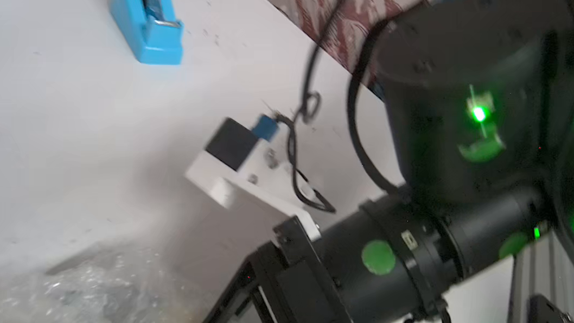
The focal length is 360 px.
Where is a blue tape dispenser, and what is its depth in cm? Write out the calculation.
Location: (140, 7)
Edges: (120, 29), (172, 7)
Apparent size = √((172 − 120)² + (29 − 7)²) = 56 px
Physical size ≈ 6.1 cm
Distance = focal length × physical size / apparent size = 360 × 6.1 / 56 = 39.2 cm
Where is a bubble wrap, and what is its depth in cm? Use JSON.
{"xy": [97, 319], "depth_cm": 21.7}
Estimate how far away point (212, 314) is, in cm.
21.3
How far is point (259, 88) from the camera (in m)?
0.45
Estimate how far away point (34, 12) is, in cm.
35.7
